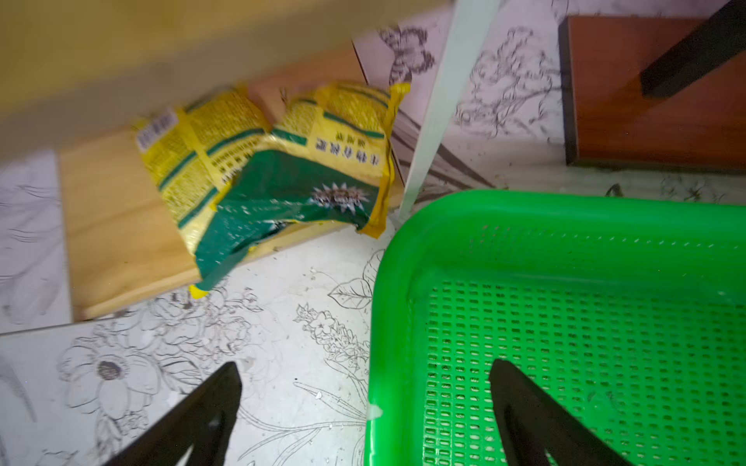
What's the left-right, up-down, front-back correction to get the jaws on the barcode located at 164,122? Measure in centimeters.
Left 16 centimetres, then up 7 centimetres, then forward 15 centimetres
what depth is the green basket located at 596,290 at
Measure in centimeters.
23 centimetres
How far does the green basket located at 596,290 sit to either side of the jaws? Measure in centimeters.
Right 20 centimetres
